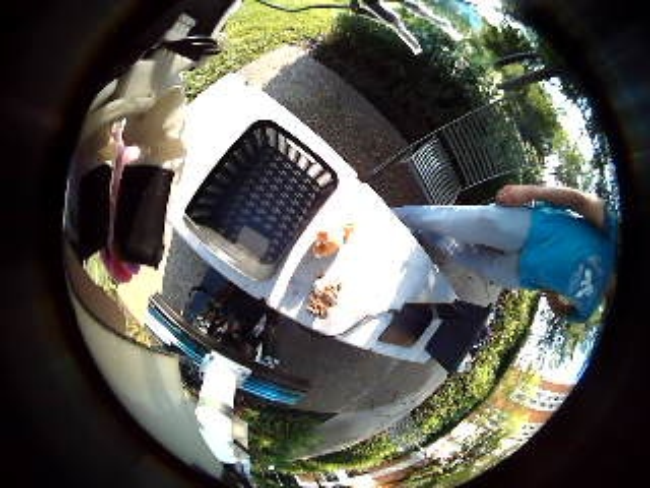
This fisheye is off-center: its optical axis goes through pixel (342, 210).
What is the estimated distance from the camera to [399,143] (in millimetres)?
1226

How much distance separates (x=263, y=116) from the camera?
450 mm

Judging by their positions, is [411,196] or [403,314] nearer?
[403,314]

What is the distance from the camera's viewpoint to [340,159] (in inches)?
21.96

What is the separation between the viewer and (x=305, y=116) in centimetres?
96.2

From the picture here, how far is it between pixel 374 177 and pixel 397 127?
59.4cm

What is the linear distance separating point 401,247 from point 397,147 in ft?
3.24

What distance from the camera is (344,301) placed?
58.0cm

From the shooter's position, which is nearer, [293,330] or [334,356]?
[293,330]

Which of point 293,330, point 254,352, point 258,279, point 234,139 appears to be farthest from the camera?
point 293,330

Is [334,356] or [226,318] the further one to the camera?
[334,356]

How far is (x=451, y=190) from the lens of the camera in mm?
894

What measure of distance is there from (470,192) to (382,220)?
1333 mm

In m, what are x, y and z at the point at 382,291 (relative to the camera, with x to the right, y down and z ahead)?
(0.191, 0.304, 0.637)

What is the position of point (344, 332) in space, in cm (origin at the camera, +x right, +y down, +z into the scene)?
(1.8, 47.4, 58.0)

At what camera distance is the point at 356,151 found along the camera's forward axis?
109.6cm

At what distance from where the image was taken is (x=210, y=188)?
1.074ft

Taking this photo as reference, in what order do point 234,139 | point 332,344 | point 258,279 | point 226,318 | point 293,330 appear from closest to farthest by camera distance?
point 258,279
point 234,139
point 226,318
point 293,330
point 332,344

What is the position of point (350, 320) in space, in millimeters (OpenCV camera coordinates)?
(44, 417, 595)

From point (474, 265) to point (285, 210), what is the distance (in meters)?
0.95

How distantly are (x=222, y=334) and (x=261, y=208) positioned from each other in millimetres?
533

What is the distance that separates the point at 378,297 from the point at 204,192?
0.75m

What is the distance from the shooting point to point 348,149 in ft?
3.53
